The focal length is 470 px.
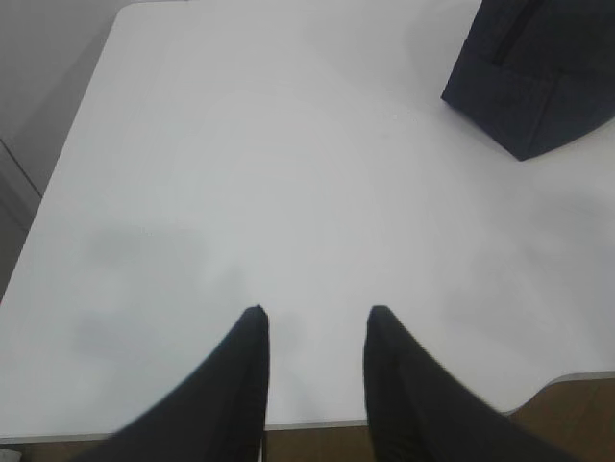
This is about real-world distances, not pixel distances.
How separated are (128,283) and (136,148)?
0.171 meters

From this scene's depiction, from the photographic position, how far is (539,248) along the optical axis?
41.6cm

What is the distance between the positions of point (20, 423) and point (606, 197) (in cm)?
52.6

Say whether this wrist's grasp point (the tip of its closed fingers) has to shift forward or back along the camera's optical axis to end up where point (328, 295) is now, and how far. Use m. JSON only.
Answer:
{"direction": "forward", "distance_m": 0.276}

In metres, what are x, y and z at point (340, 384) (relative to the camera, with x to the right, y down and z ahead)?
(0.025, 0.125, 0.352)

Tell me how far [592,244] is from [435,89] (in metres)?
0.244

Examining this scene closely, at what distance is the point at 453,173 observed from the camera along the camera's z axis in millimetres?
475

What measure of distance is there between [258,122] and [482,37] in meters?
0.245

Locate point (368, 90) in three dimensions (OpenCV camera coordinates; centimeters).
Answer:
(7.2, -14.7, 56.1)

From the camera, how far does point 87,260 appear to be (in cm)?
42.9

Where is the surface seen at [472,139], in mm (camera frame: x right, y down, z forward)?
(175, -81, 503)

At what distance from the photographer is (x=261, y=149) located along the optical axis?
50.8 cm

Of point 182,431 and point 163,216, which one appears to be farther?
point 163,216

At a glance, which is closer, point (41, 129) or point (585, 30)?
point (585, 30)

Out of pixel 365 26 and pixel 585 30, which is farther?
pixel 365 26

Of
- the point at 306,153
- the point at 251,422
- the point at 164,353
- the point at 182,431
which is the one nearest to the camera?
the point at 182,431

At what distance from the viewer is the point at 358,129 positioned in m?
0.521

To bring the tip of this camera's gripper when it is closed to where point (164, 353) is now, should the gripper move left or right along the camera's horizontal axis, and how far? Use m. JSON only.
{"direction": "left", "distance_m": 0.114}

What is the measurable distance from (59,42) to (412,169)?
660mm

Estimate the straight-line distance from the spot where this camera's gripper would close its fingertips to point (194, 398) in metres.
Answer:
0.048

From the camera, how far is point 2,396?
356mm

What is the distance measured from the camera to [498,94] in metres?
0.462

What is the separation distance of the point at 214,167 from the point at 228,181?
0.082ft

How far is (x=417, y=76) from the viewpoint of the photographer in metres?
0.574

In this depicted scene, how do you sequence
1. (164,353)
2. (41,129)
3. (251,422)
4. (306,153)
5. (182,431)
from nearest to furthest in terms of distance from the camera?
(182,431) → (251,422) → (164,353) → (306,153) → (41,129)

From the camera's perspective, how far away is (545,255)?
0.412 m

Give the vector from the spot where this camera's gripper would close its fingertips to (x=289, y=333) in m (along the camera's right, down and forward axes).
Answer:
(-0.017, 0.059, 0.258)
